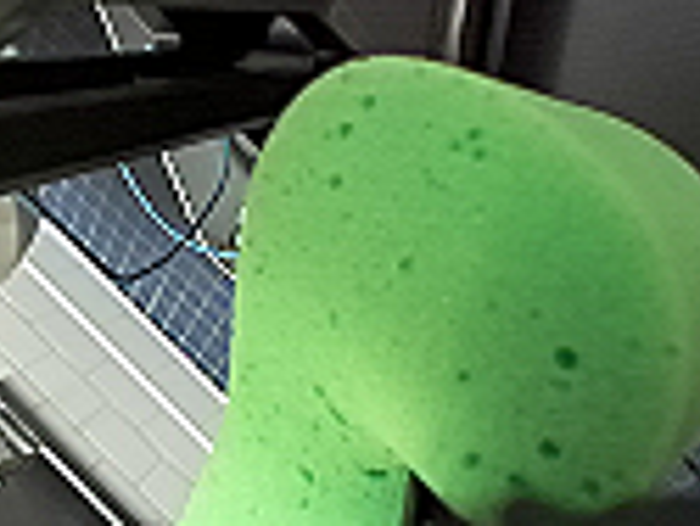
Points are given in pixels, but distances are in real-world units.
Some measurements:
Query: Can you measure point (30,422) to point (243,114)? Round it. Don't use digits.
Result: Ninety-eight centimetres
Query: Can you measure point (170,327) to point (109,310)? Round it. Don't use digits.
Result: Fourteen centimetres
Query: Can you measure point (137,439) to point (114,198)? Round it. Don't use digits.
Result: Forty-eight centimetres
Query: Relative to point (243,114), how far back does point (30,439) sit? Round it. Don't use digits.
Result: Seventy centimetres
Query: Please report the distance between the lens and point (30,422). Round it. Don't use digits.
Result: Ninety-two centimetres
